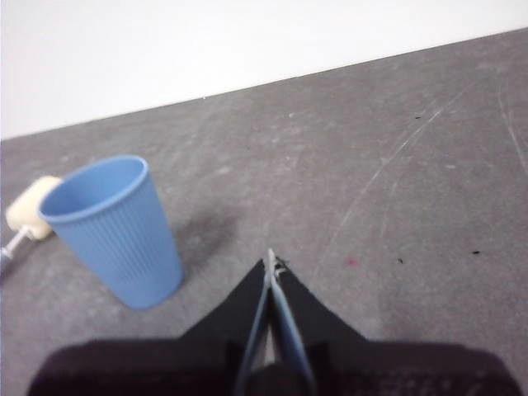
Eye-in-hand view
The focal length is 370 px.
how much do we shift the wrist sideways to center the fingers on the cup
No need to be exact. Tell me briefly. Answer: Around 11 centimetres to the left.
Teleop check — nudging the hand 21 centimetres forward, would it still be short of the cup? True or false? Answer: false
